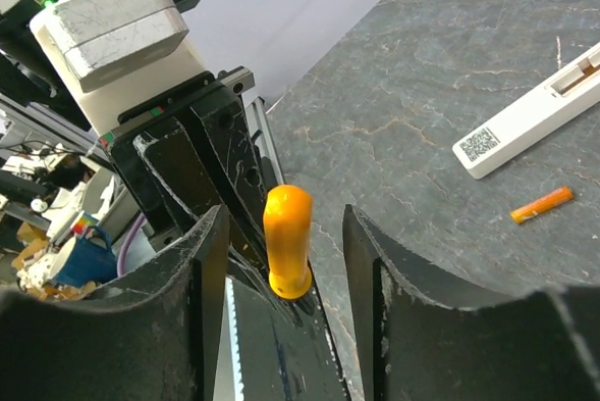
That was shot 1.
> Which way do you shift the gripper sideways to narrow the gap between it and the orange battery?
right
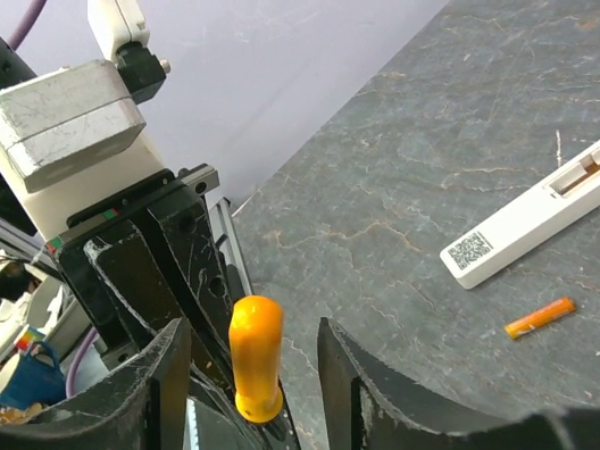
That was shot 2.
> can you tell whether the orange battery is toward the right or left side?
right
